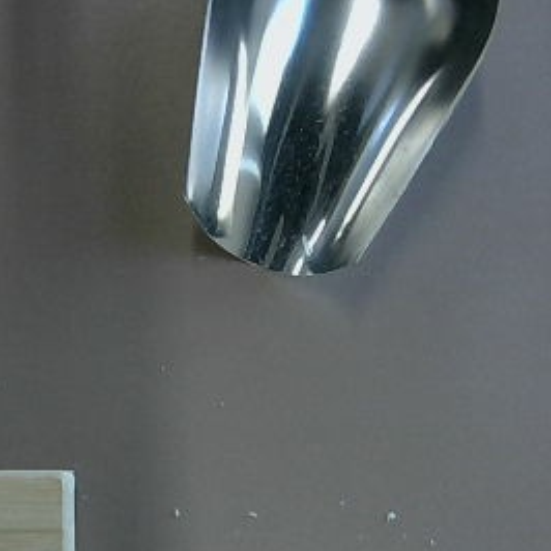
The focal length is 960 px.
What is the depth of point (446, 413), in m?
0.358
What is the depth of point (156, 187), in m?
0.369
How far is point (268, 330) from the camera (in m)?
0.364
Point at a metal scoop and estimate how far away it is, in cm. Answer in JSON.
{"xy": [353, 1], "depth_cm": 33.8}
